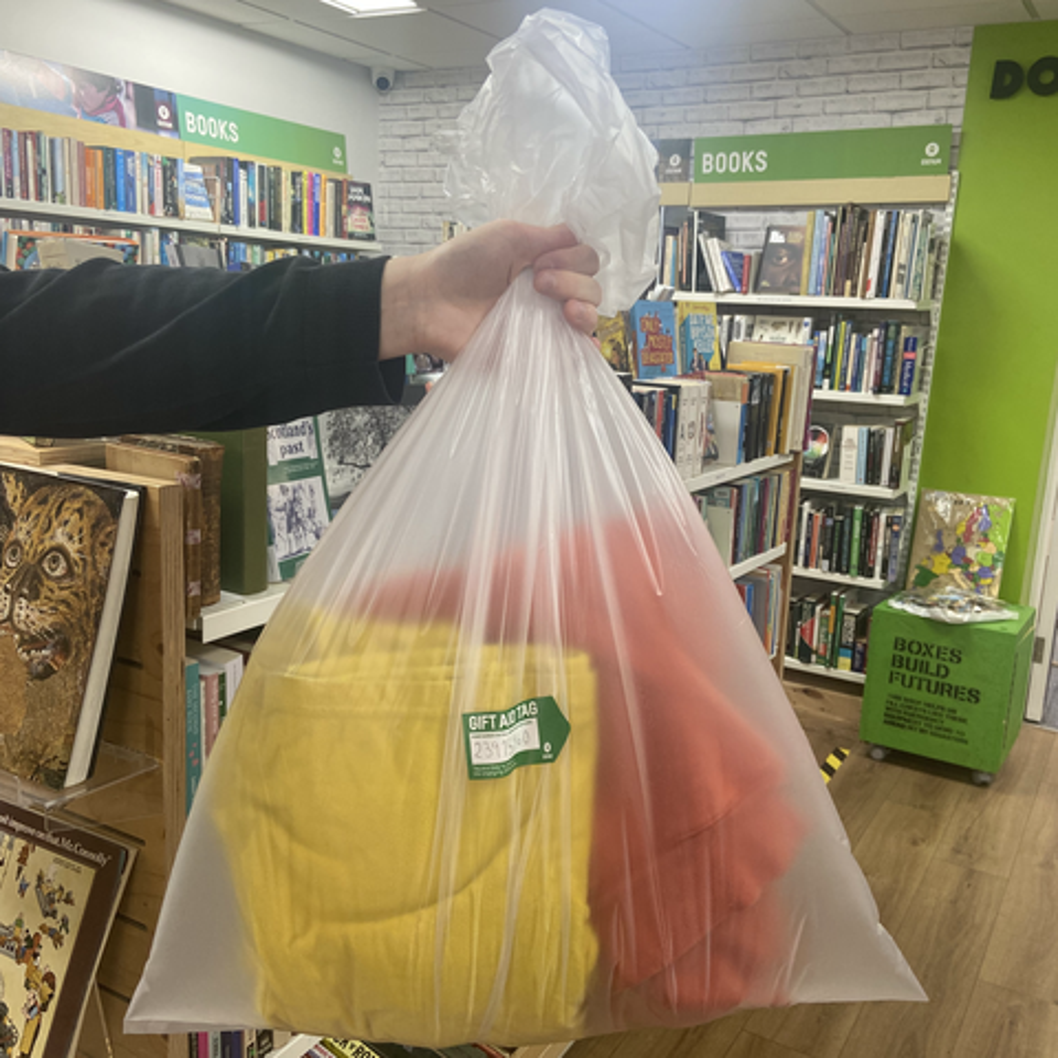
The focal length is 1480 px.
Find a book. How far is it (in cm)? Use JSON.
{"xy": [190, 505], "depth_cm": 179.4}
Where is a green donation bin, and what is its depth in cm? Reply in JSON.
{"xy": [946, 688], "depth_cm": 349.2}
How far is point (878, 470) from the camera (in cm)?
395.6
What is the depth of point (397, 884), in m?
1.40
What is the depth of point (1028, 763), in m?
3.64
